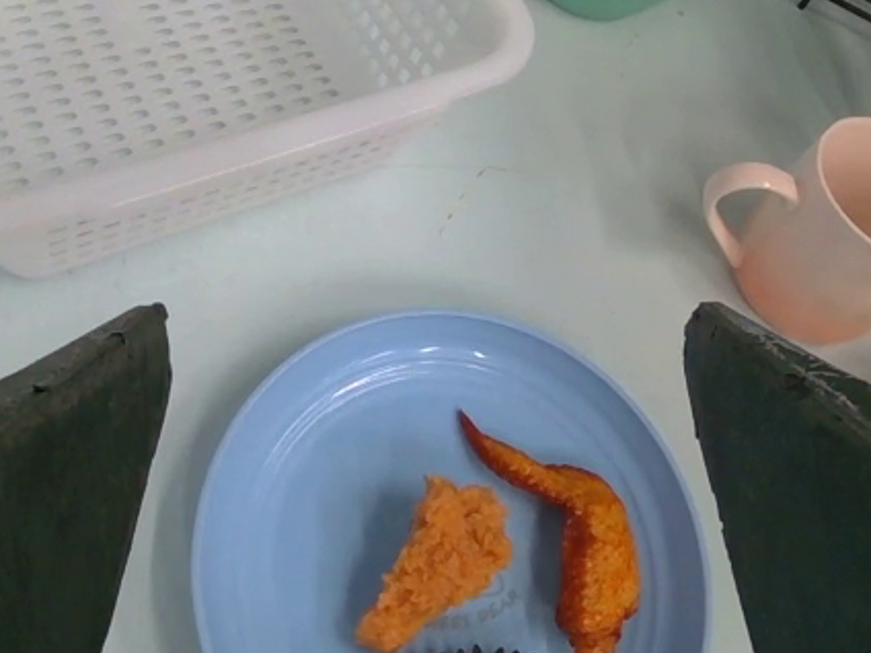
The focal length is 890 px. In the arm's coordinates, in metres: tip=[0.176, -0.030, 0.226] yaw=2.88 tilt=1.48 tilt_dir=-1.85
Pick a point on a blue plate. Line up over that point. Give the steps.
Blue plate: at (339, 463)
Where the gripper would land: (297, 598)
Offset right in the picture ≈ 0.013 m
Offset up in the picture ≈ 0.052 m
Picture right, in the arm's axes = (cos(yaw), sin(yaw)) = (cos(2.88), sin(2.88)) = (-0.966, 0.259)
Picture up, in the arm's axes = (-sin(yaw), cos(yaw)) = (-0.259, -0.966)
Move = offset right · picture right + offset up · picture up = 0.013 · (-0.966, 0.259) + 0.052 · (-0.259, -0.966) = (-0.026, -0.047) m
New position = tip + move = (0.176, -0.030) + (-0.026, -0.047) = (0.150, -0.077) m
Distance to move = √((-0.026)² + (-0.047)²) = 0.054 m
Already lined up (within 0.02 m)? 0.054 ≥ 0.02, so no
